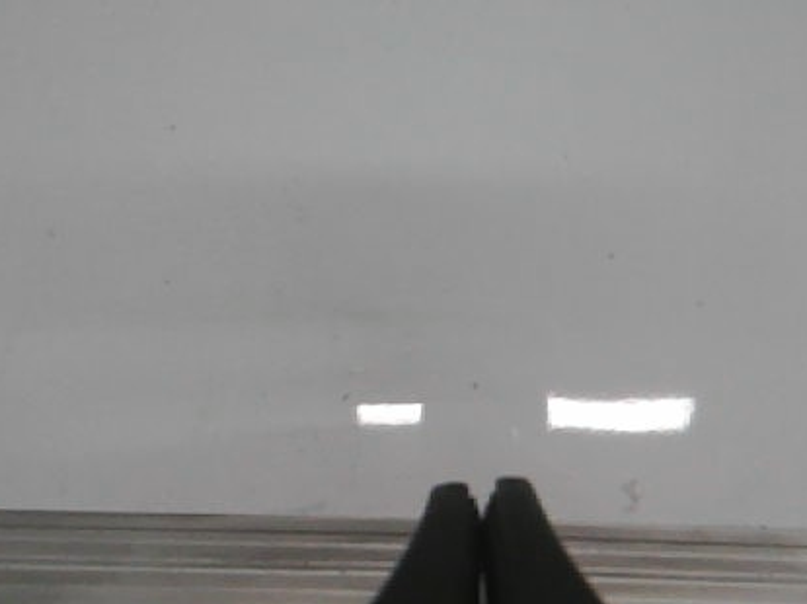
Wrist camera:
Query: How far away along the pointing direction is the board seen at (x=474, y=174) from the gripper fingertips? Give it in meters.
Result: The board seen at (x=474, y=174): 0.07 meters.
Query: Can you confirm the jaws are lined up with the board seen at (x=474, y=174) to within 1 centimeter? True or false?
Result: False.
